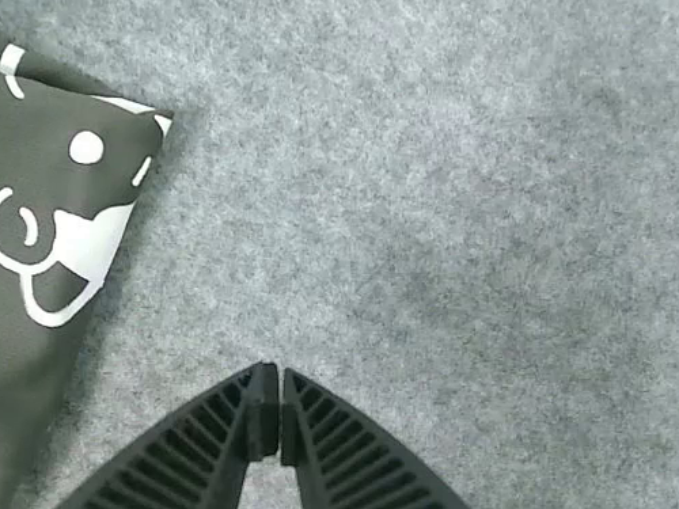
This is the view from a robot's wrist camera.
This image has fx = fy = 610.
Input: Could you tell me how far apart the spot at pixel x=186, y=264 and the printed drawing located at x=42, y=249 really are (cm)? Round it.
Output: I get 5 cm.
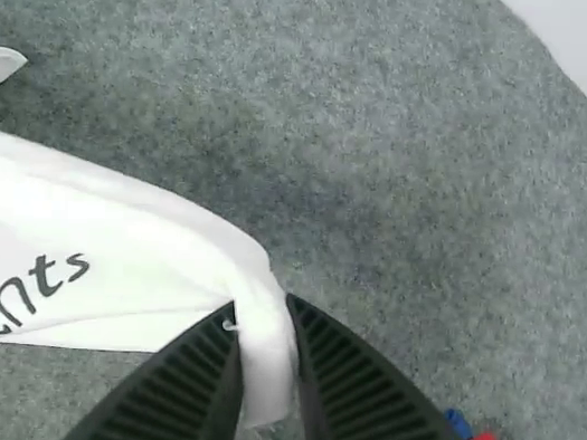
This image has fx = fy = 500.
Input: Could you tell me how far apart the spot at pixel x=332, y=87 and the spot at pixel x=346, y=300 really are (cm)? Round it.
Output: I get 13 cm.
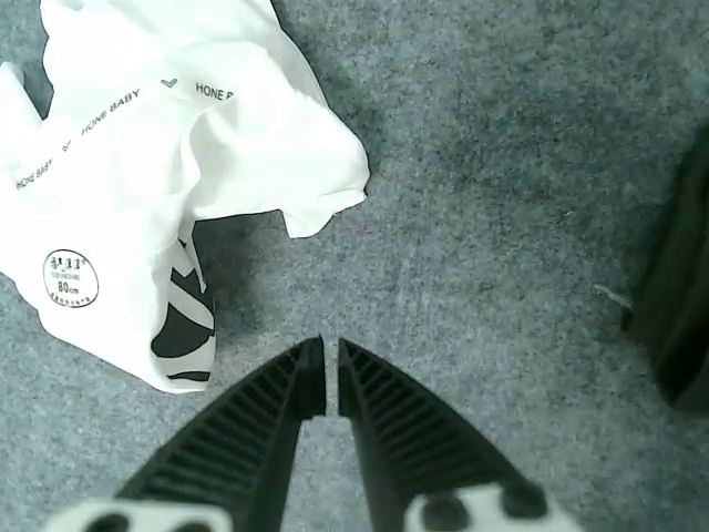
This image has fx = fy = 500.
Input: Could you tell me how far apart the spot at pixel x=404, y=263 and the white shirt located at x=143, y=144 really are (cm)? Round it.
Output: I get 13 cm.
